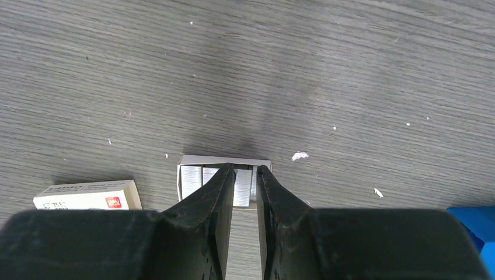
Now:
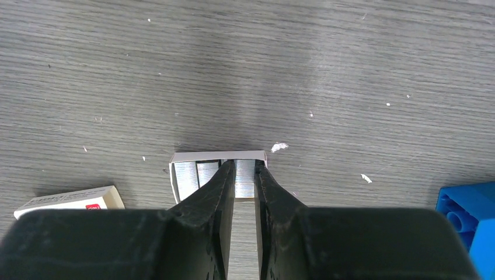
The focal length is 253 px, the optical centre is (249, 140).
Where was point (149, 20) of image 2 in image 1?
[191, 23]
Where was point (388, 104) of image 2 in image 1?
[408, 124]
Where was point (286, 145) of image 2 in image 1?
[306, 155]
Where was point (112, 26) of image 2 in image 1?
[154, 25]
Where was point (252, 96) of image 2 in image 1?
[280, 105]
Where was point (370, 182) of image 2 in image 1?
[382, 197]
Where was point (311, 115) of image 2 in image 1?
[334, 128]
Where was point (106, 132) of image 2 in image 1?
[133, 127]
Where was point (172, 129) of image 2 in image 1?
[198, 130]
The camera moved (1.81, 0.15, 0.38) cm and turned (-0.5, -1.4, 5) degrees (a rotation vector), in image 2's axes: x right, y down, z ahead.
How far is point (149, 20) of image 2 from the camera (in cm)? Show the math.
Match in image 1: (191, 23)
Lens distortion: small
With the camera's turn undone = (191, 23) rotated by (0.5, 1.4, -5) degrees = (187, 26)
Shift in x = 187 - 149 = 38 px
Pixels from centre = 187 - 249 = -62 px
Depth = (focal length * move right - pixels from centre * move ahead) / shift = (253 * 1.81 - (-62) * 0.38) / 38 = (457.93 - (-23.56)) / 38 = 481.49 / 38 = 12.7 cm
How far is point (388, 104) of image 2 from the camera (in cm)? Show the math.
Match in image 1: (408, 124)
Lens distortion: small
With the camera's turn undone = (408, 124) rotated by (0.5, 1.4, -5) degrees = (415, 107)
Shift in x = 415 - 388 = 27 px
Pixels from centre = 415 - 249 = 166 px
Depth = (focal length * move right - pixels from centre * move ahead) / shift = (253 * 1.81 - 166 * 0.38) / 27 = (457.93 - 63.08) / 27 = 394.85 / 27 = 14.6 cm
